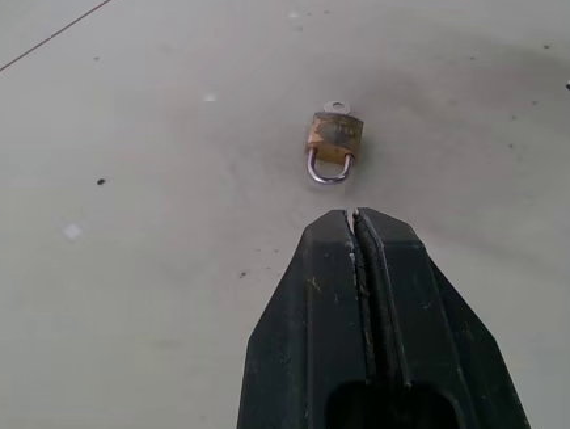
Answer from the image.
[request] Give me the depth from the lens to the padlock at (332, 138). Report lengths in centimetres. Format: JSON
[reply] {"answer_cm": 22.9}
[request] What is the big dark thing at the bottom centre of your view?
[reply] My gripper's jaws.
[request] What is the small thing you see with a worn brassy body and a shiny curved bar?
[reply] A padlock.
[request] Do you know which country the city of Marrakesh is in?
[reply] Marrakesh is in Morocco.
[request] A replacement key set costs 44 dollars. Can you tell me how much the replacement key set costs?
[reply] It costs 44 dollars.
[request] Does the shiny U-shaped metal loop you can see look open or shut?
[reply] It looks shut, with both ends going into the body.
